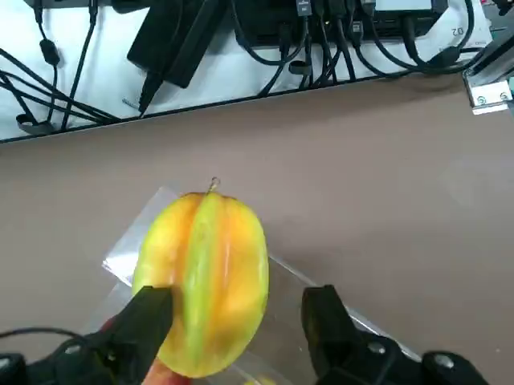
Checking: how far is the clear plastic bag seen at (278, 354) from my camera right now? 35 centimetres
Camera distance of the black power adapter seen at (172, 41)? 36 centimetres
